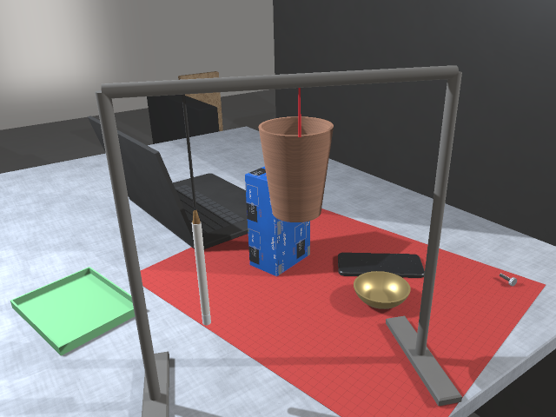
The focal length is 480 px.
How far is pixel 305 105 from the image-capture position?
167.3 cm

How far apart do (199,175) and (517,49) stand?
31.41 inches

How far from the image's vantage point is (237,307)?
0.760 m

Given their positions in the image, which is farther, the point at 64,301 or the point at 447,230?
the point at 447,230

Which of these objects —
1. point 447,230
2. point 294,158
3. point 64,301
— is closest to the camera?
point 294,158

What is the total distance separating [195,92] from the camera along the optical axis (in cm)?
44.4

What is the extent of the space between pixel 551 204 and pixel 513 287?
353mm

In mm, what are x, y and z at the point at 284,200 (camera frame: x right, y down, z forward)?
(7, -9, 527)

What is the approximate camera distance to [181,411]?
0.577 meters

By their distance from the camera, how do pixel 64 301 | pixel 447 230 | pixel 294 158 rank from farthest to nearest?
pixel 447 230
pixel 64 301
pixel 294 158

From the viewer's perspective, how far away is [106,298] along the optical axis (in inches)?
31.07

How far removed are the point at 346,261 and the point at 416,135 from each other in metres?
0.585

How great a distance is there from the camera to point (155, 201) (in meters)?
0.972

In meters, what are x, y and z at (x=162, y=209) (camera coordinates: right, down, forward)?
(-0.232, 0.002, 0.971)

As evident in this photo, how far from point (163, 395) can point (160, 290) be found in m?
0.250

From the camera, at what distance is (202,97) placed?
282.4 centimetres

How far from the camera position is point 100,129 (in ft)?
3.334

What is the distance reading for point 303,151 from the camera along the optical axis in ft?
1.621

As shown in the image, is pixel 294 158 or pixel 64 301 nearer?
pixel 294 158

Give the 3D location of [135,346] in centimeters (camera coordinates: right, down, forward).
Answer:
(-20.1, 19.4, 68.6)

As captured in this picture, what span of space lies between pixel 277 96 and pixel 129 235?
4.575 ft

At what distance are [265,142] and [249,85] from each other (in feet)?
0.248
